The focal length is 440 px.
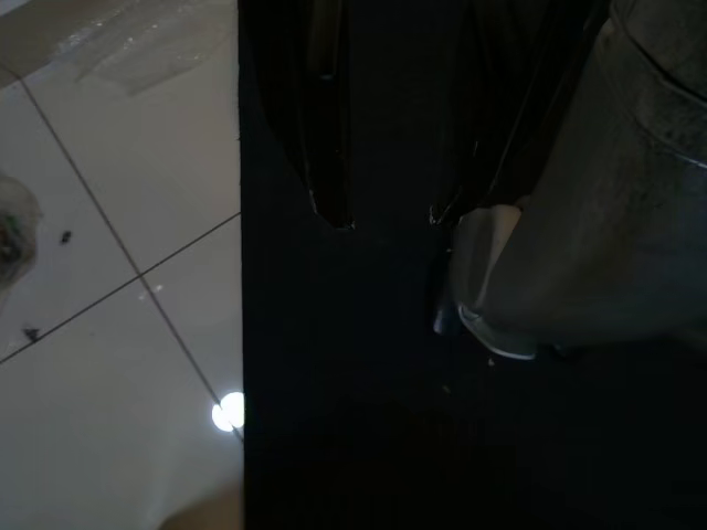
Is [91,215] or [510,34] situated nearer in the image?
[510,34]

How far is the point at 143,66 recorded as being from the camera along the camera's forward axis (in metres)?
0.67

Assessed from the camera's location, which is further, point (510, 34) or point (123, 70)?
point (123, 70)

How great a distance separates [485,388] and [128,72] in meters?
0.71

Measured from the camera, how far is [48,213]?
0.64m

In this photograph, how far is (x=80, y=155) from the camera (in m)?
0.65

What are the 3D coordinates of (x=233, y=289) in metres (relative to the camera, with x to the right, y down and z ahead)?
(-0.175, 0.026, 0.632)

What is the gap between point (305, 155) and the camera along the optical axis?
0.08 metres

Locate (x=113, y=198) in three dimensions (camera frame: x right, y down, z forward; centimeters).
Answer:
(-36.0, -11.0, 64.6)

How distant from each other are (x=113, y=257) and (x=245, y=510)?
402mm

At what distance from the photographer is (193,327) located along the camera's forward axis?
623 mm

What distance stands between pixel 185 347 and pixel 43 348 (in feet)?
0.65

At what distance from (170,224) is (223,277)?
11.4 centimetres

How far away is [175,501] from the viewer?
22.96 inches

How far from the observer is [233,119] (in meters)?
0.67

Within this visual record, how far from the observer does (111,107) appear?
661 mm
